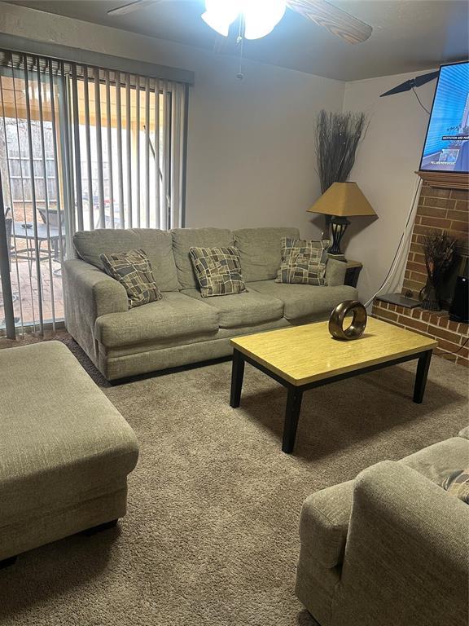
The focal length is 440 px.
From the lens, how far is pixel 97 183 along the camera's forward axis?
357 cm

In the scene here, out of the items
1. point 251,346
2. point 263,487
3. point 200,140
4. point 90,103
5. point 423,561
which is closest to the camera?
point 423,561

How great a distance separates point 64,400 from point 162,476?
0.63 meters

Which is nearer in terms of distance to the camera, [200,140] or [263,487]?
[263,487]

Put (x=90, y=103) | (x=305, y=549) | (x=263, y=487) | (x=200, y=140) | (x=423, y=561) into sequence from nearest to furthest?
(x=423, y=561) < (x=305, y=549) < (x=263, y=487) < (x=90, y=103) < (x=200, y=140)

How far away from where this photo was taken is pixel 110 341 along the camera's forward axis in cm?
273

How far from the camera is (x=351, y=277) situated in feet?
15.5

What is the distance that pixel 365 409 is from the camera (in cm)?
280

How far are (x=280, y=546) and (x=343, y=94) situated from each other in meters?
4.62

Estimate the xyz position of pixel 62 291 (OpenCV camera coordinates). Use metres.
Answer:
(-1.44, -0.18, 3.69)

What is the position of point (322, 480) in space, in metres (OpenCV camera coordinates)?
(0.42, 0.80, 2.11)

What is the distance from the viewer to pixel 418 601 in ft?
3.35

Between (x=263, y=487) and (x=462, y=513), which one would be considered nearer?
(x=462, y=513)

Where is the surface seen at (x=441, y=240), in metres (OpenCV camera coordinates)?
(1.83, -0.64, 3.90)

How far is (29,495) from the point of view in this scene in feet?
4.64

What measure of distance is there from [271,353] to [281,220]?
2668mm

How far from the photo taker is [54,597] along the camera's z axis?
1.48 metres

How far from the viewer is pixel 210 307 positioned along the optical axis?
3.19m

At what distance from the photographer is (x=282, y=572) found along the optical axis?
5.34 feet

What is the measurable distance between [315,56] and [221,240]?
1.76 metres

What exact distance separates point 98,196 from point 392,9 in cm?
242

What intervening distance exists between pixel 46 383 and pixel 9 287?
74.2 inches
